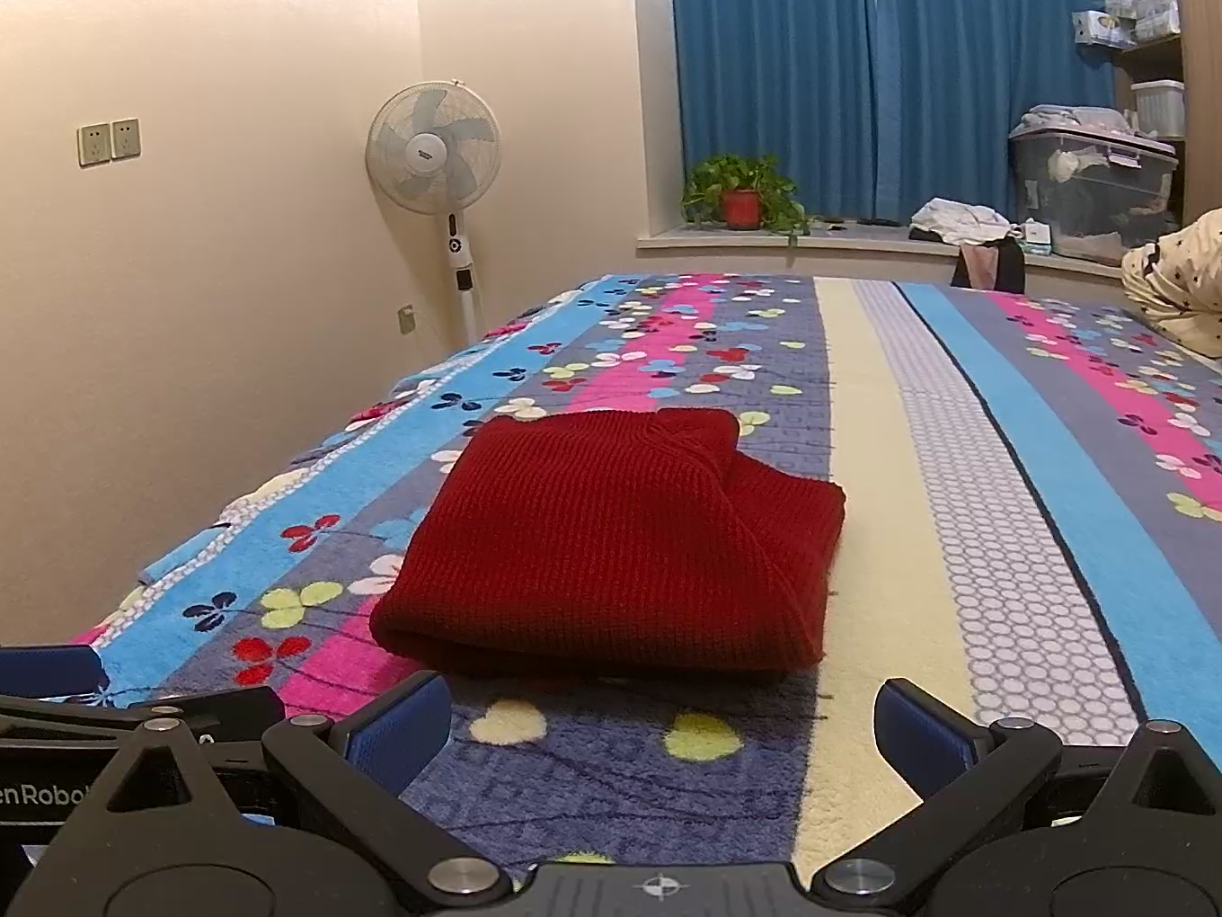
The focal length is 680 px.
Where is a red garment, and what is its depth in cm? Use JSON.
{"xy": [581, 539], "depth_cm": 39.2}
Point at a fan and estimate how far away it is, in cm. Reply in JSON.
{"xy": [432, 150], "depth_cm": 171.0}
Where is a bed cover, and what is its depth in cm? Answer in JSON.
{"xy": [1085, 535], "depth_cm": 49.9}
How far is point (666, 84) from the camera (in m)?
2.17
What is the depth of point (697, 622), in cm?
33.9
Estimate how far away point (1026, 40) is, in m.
1.88
